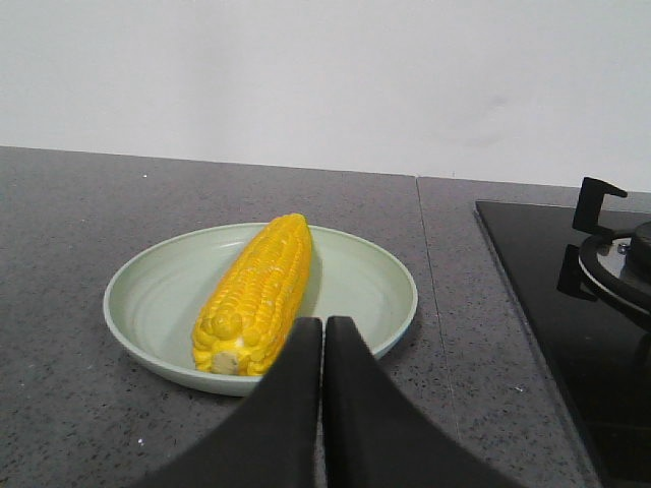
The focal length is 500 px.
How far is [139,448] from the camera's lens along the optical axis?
0.746 feet

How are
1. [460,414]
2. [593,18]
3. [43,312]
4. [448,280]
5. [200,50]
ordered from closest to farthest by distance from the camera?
1. [460,414]
2. [43,312]
3. [448,280]
4. [593,18]
5. [200,50]

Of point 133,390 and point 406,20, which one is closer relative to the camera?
point 133,390

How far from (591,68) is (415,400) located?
0.497 metres

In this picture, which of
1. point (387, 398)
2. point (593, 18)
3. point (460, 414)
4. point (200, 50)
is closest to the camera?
point (387, 398)

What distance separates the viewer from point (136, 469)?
0.217 metres

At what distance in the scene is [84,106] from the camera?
2.229 feet

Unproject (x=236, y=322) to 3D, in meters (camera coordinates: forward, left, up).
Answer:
(0.250, 0.044, -0.047)

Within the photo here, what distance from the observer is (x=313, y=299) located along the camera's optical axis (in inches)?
13.53

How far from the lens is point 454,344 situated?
313 millimetres

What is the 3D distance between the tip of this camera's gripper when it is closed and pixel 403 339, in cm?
20.5

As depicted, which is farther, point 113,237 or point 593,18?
point 593,18

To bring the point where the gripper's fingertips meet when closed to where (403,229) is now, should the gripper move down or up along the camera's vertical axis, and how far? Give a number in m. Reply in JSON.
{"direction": "up", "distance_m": 0.028}

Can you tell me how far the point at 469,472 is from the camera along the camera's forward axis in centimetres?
6.1

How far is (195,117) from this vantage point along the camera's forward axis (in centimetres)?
66.7

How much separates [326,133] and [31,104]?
0.403m

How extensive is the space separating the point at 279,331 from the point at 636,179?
56.3 cm

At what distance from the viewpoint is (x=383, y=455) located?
0.065 metres

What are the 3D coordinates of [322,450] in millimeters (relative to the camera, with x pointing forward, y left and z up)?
(105, 0, -46)

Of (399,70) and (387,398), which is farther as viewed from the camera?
(399,70)

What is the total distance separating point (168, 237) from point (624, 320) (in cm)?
35.9

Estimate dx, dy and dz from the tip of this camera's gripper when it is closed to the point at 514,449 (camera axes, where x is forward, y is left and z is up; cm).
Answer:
(11.6, -8.8, -7.4)

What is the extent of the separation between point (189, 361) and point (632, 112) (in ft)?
1.915

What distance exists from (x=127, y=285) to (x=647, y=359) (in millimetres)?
322

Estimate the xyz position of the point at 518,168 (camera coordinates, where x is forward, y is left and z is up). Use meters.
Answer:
(0.642, -0.246, 0.076)

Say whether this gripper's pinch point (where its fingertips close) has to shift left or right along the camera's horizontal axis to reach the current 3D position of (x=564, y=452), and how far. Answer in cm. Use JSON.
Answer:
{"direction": "right", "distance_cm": 11.1}

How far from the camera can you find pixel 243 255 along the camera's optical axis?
12.07 inches
